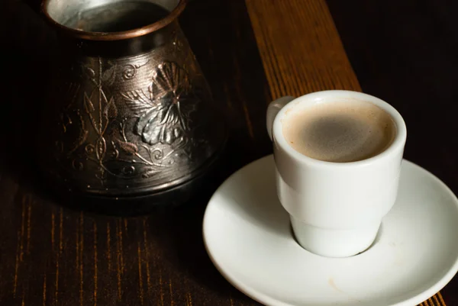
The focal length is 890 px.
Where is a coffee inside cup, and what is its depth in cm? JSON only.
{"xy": [340, 130], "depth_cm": 44.8}
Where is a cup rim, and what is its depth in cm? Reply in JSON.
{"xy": [340, 93], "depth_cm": 45.9}
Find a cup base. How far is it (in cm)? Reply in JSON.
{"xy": [334, 239], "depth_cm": 45.4}
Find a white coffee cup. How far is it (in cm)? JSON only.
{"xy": [335, 186], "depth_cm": 42.2}
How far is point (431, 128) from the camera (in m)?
0.55
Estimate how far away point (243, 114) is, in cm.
58.3
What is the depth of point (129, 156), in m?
0.48
